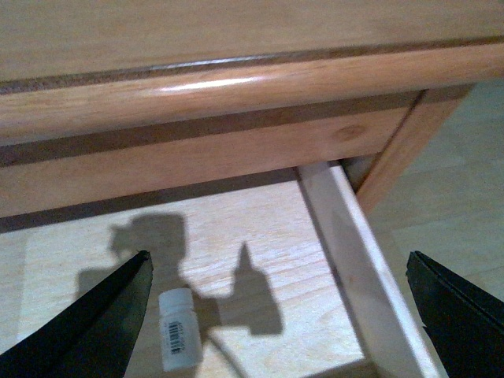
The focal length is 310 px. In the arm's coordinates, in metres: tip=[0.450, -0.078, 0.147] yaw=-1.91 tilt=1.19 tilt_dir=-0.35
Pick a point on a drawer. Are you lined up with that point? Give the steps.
Drawer: pixel (346, 252)
Where the gripper would land if lowered straight down: (251, 368)
Error right in the image ~ 0.079 m
Error up in the image ~ 0.084 m
Image right, in the arm's axes = (cos(yaw), sin(yaw)) = (cos(-1.91), sin(-1.91)) = (-0.333, -0.943)
Image up, in the arm's axes = (-sin(yaw), cos(yaw)) = (0.943, -0.333)
Move = error right * image right + error up * image up = 0.079 * (-0.333, -0.943) + 0.084 * (0.943, -0.333) = (0.053, -0.102) m
Target = tip + move = (0.450, -0.078) + (0.053, -0.102) = (0.503, -0.180) m
Distance to move = sqrt(0.053**2 + (-0.102)**2) = 0.115 m
Lined up (within 0.02 m)? 0.115 >= 0.02, so no
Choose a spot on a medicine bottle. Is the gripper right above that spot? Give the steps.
Medicine bottle: pixel (179, 328)
Where the gripper would land if lowered straight down: (251, 368)
Error right in the image ~ -0.055 m
Error up in the image ~ 0.019 m
Image right, in the arm's axes = (cos(yaw), sin(yaw)) = (cos(-1.91), sin(-1.91)) = (-0.333, -0.943)
Image up, in the arm's axes = (-sin(yaw), cos(yaw)) = (0.943, -0.333)
Move = error right * image right + error up * image up = -0.055 * (-0.333, -0.943) + 0.019 * (0.943, -0.333) = (0.036, 0.046) m
Target = tip + move = (0.450, -0.078) + (0.036, 0.046) = (0.486, -0.032) m
Distance to move = sqrt(0.036**2 + 0.046**2) = 0.058 m
Lined up (within 0.02 m)? 0.058 >= 0.02, so no
